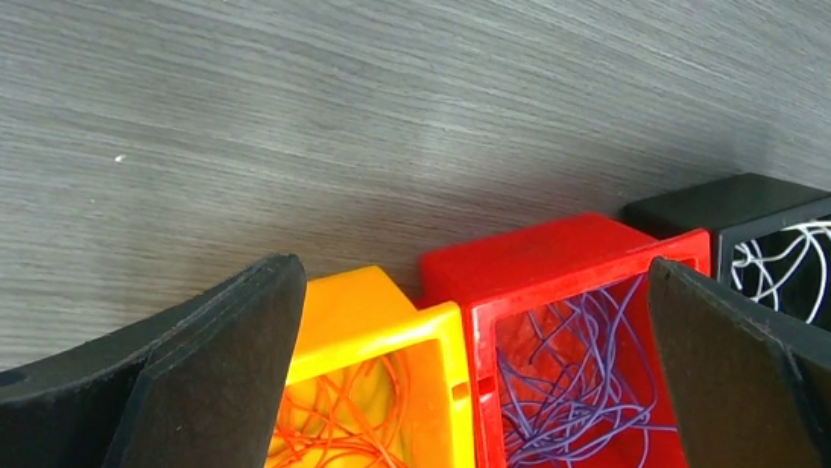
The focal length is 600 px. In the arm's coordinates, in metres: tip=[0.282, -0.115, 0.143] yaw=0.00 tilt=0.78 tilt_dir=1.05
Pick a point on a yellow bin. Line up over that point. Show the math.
Yellow bin: at (383, 420)
Going straight down, the gripper lands at: (344, 180)
Error right in the picture ≈ 0.012 m
Error up in the picture ≈ -0.120 m
Picture right, in the arm's axes = (cos(yaw), sin(yaw)) = (cos(0.00), sin(0.00)) = (1.000, 0.000)
Picture up, in the arm's axes = (-sin(yaw), cos(yaw)) = (0.000, 1.000)
Move = error right · picture right + error up · picture up = 0.012 · (1.000, 0.000) + (-0.120) · (0.000, 1.000) = (0.012, -0.120) m
Target = tip + move = (0.282, -0.115) + (0.012, -0.120) = (0.294, -0.235) m
Length of the move = √(0.012² + (-0.120)²) = 0.121 m
Lined up before moving (within 0.02 m)? 0.121 ≥ 0.02, so no
